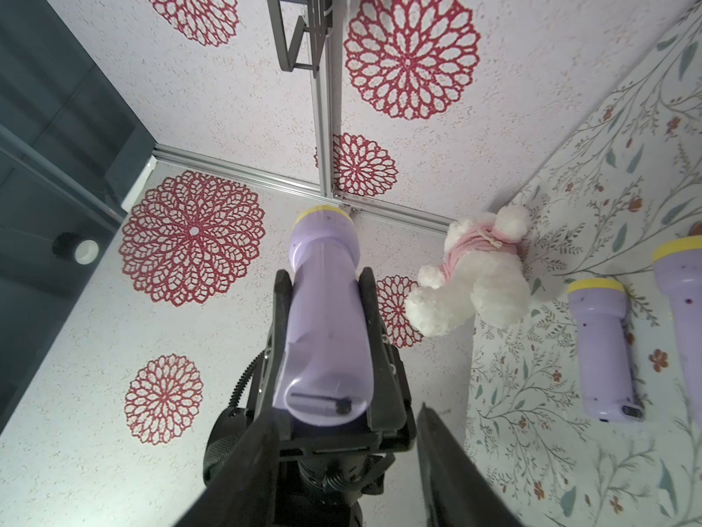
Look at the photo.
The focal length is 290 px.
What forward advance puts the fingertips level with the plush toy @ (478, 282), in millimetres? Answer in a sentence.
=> Only counting the approach direction, the plush toy @ (478, 282) is forward of the fingertip plane by 292 millimetres.
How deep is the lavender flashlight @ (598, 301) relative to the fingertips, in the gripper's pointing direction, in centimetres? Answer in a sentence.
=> In the gripper's forward direction, the gap from the tips to the lavender flashlight @ (598, 301) measures 17.7 centimetres.
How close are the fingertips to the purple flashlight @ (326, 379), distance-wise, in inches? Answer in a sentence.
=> The gap between the jaw tips and the purple flashlight @ (326, 379) is about 0.6 inches.
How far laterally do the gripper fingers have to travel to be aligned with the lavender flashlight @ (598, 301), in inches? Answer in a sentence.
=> The lateral move that lines the hand up with the lavender flashlight @ (598, 301) is 9.5 inches to the right.
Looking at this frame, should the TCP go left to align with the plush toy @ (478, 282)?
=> No.
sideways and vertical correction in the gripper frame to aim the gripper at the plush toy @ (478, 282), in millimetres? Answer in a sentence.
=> Aligning the claw with the plush toy @ (478, 282) in the end effector's frame takes 180 millimetres to the right and 123 millimetres down.
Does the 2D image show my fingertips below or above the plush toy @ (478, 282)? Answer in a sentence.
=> The fingertips appear below the plush toy @ (478, 282) in the 2D image.
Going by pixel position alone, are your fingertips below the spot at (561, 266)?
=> Yes.
